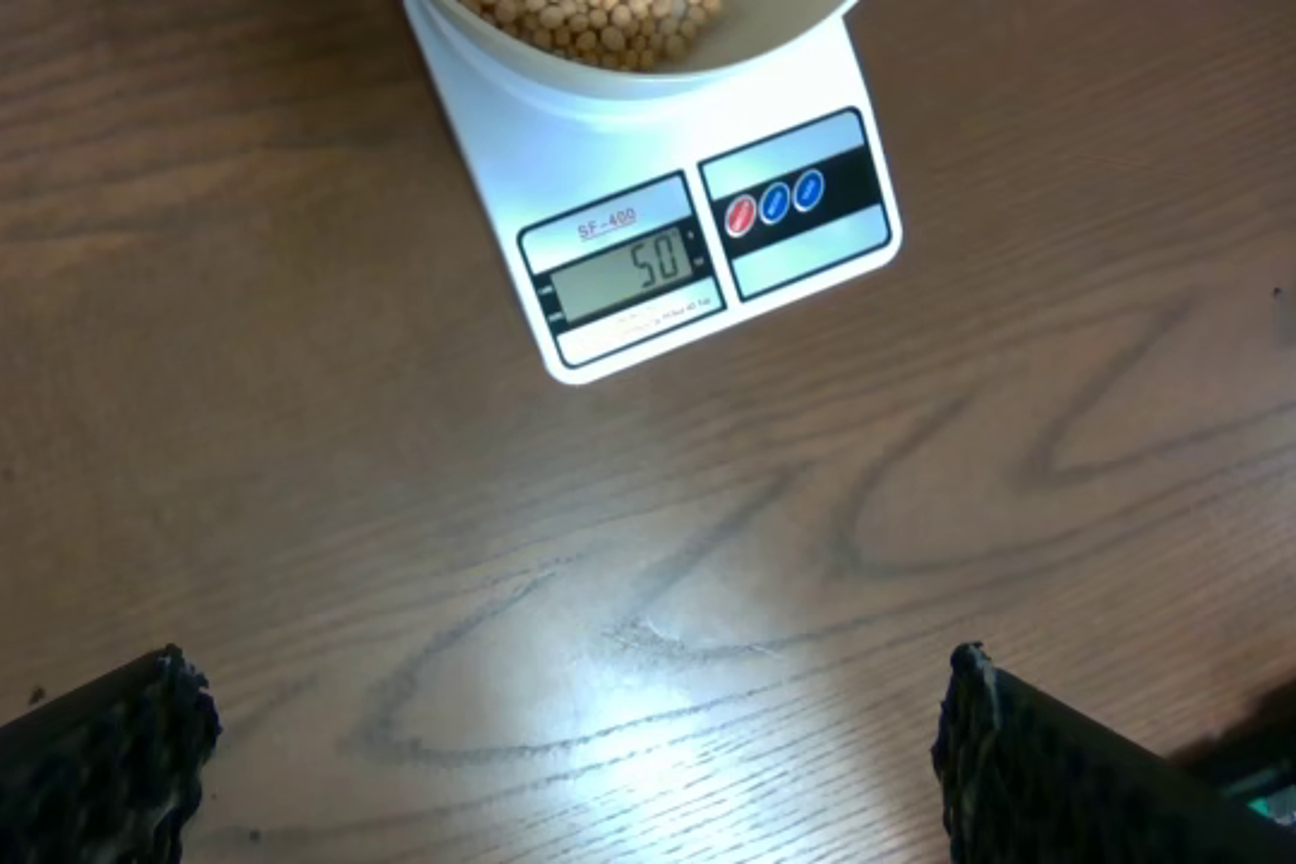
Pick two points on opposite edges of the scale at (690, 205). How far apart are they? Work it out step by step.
Actual span ≈ 15.0 cm
Opposite edges: (482, 198), (853, 53)
Apparent span = sqrt((853 - 482)^2 + (198 - 53)^2) = 398 px
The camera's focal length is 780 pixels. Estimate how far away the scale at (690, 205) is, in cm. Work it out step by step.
Distance from the camera = focal length * actual span / apparent span = 780 * 15.0 / 398 = 29.4 cm
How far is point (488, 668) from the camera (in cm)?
31.6
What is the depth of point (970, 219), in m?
0.32
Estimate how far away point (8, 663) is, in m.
0.29
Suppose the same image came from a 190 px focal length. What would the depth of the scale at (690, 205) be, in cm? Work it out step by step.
Distance from the camera = focal length * actual span / apparent span = 190 * 15.0 / 398 = 7.2 cm
